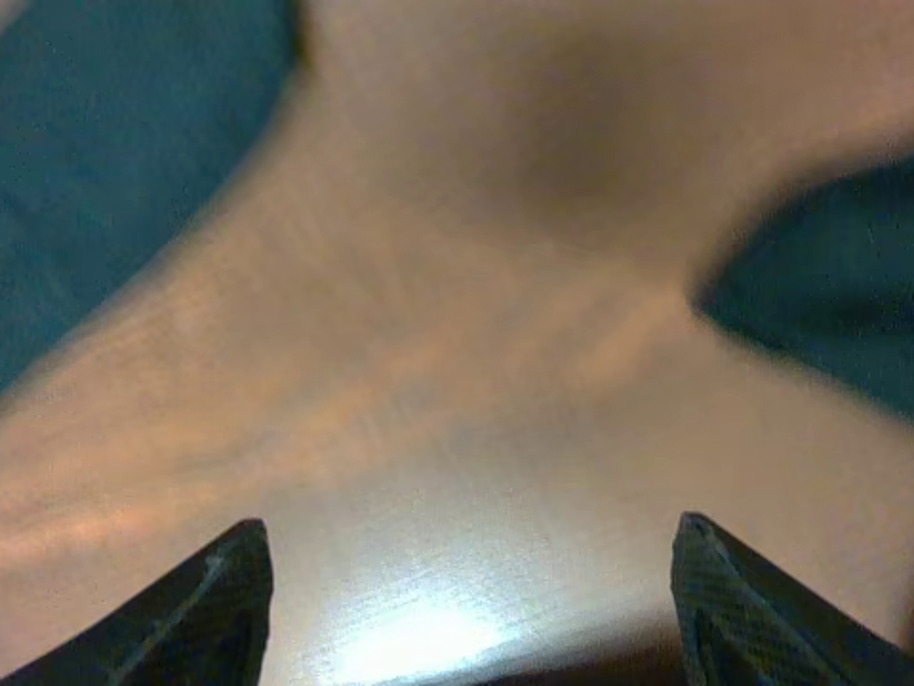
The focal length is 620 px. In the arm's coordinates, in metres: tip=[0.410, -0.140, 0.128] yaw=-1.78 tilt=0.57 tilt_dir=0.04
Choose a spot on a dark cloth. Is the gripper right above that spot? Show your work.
Dark cloth: at (80, 141)
Spot straight below the gripper: (524, 478)
Error right in the picture ≈ -0.191 m
Error up in the picture ≈ 0.139 m
Picture right, in the arm's axes = (cos(yaw), sin(yaw)) = (cos(-1.78), sin(-1.78)) = (-0.208, -0.978)
Picture up, in the arm's axes = (-sin(yaw), cos(yaw)) = (0.978, -0.208)
Move = error right × picture right + error up × picture up = -0.191 × (-0.208, -0.978) + 0.139 × (0.978, -0.208) = (0.176, 0.158) m
Goal = tip + move = (0.410, -0.140) + (0.176, 0.158) = (0.586, 0.018) m
Distance to move = √(0.176² + 0.158²) = 0.237 m
Lined up (within 0.02 m)? 0.237 ≥ 0.02, so no
